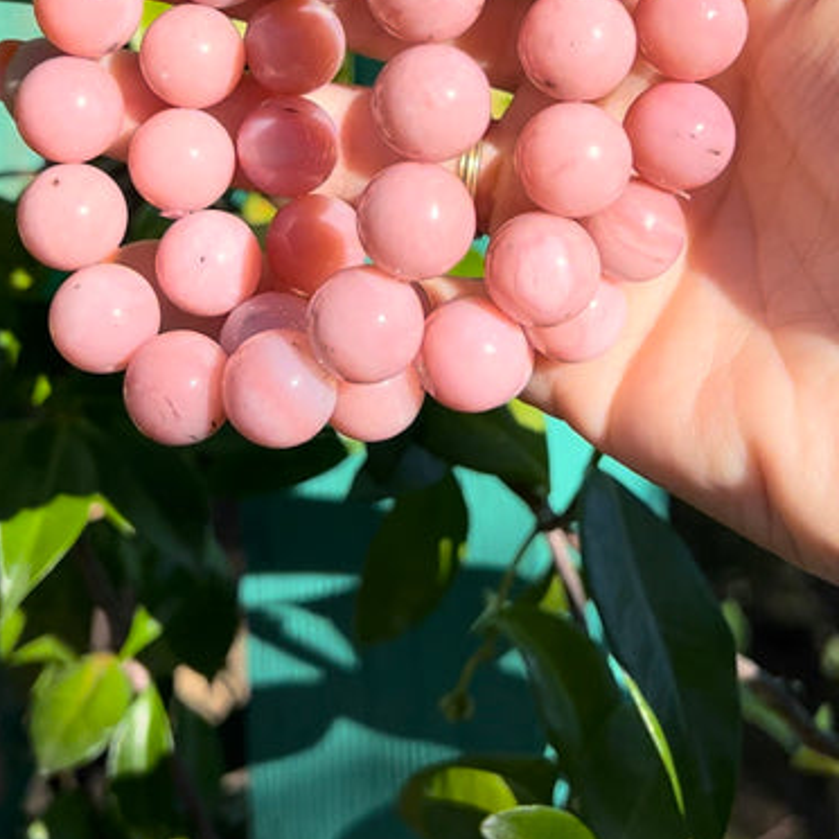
Give the depth of point (156, 605) relative to the camera. Answer in cm. Round it.
=> 47 cm.
distance camera the green leaf near (666, 646)
Answer in cm. Round it.
=> 39 cm.
How far off is the pale pink sphere near (576, 41) from whoever took this picture? Answer in cm. Round it.
=> 33 cm.
Depth reading at point (745, 314)? Answer in cm. Round it.
=> 37 cm.
What's the straight distance from the green leaf near (666, 646) over to the pale pink sphere near (576, 41)? Answer in cm. Round it.
=> 12 cm.
Say the depth of point (113, 675). Answer in cm. Round it.
=> 47 cm.
How far is point (745, 314) to point (159, 598)? Answer in cm. Round it.
=> 16 cm.
depth of point (159, 598)
Answer in cm. Round it.
=> 47 cm.
